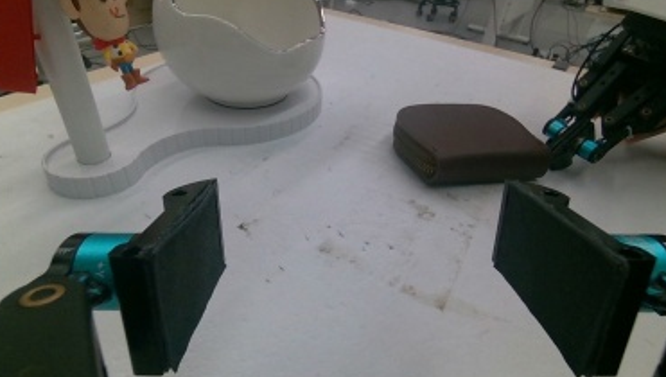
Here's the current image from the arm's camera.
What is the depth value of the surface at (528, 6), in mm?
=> 2635 millimetres
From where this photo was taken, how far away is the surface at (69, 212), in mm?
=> 229 millimetres
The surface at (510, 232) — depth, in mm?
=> 101 millimetres
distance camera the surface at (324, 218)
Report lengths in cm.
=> 24.9 centimetres
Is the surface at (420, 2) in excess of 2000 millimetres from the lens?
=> yes
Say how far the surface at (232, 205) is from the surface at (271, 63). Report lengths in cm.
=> 11.0 centimetres
